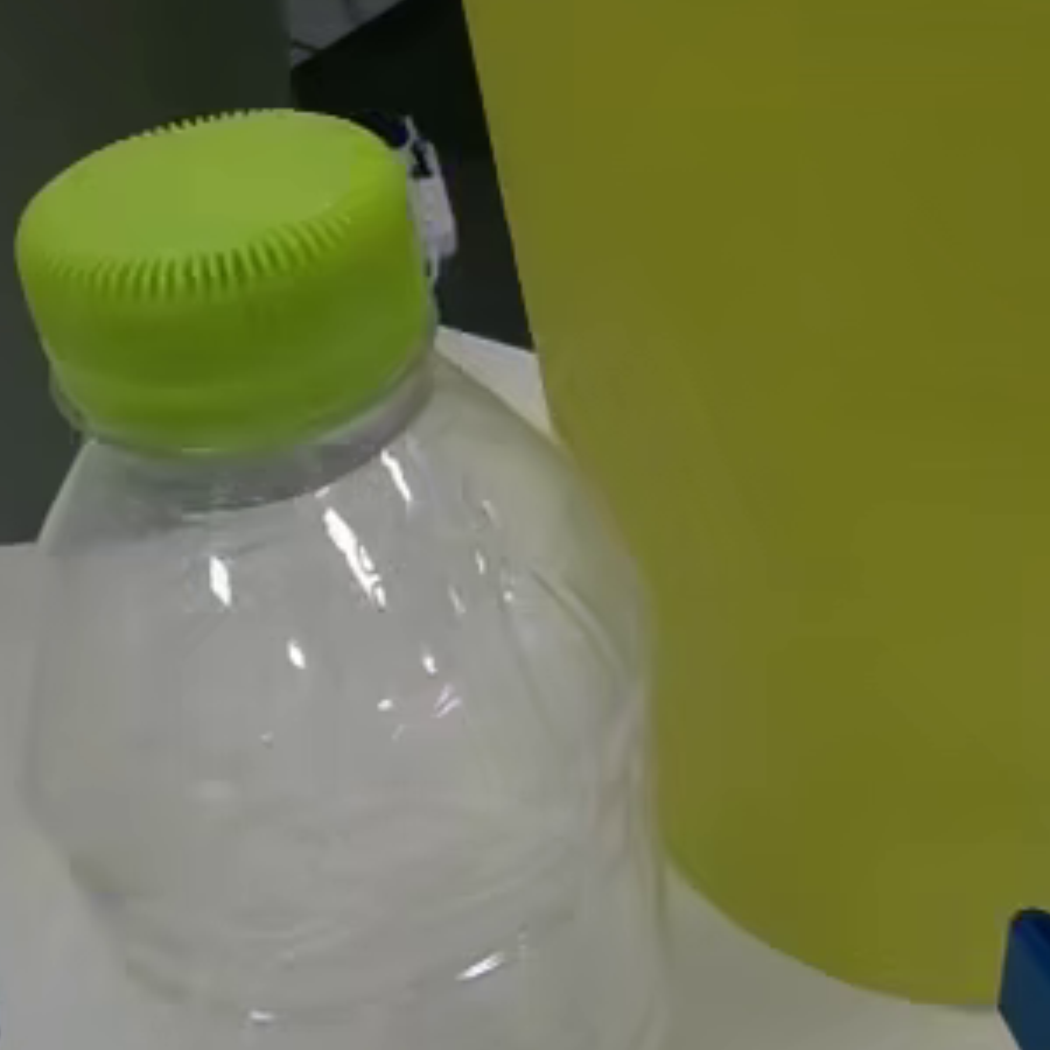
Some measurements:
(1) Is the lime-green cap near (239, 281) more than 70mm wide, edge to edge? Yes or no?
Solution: no
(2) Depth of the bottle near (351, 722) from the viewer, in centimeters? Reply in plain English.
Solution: The bottle near (351, 722) appears at a camera distance of 11.4cm.
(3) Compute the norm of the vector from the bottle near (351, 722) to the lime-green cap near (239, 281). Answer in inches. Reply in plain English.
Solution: Measured in 3D, the distance from the bottle near (351, 722) to the lime-green cap near (239, 281) is 1.5in.
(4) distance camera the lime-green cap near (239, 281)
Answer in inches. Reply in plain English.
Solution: Along the camera's viewing axis, the lime-green cap near (239, 281) is 3.9in out.
